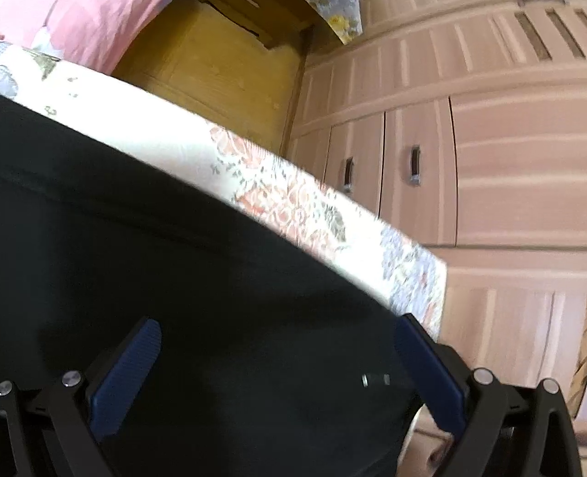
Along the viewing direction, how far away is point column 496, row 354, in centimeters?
Point column 496, row 354 is at a depth of 41.0 centimeters.
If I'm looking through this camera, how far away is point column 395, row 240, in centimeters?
From the lens, point column 395, row 240 is about 35.2 centimeters away.
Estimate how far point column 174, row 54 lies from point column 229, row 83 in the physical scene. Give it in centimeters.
In the real scene, point column 229, row 83 and point column 174, row 54 are separated by 23.1 centimeters, point to point.
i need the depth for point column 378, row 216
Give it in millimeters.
From where the picture was taken, point column 378, row 216 is about 693 millimeters away.
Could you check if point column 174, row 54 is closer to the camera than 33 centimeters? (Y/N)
N.
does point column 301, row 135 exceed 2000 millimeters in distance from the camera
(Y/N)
N.
